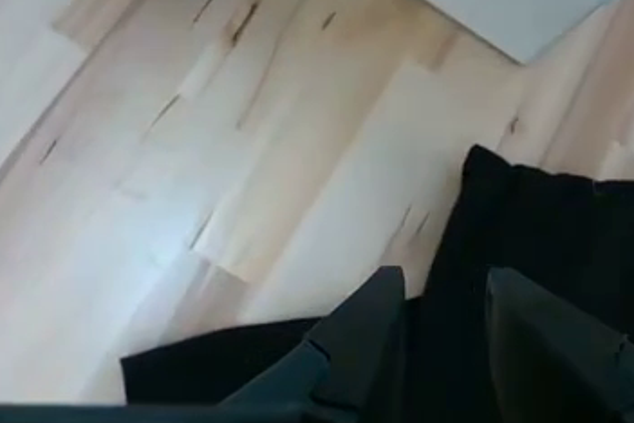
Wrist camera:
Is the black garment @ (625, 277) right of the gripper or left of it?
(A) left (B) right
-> B
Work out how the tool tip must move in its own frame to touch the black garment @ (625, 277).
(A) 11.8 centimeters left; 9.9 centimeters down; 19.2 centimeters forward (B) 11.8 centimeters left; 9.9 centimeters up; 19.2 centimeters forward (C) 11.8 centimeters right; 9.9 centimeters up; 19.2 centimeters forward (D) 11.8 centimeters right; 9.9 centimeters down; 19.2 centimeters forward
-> D
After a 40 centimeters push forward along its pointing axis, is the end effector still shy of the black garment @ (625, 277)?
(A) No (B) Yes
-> A
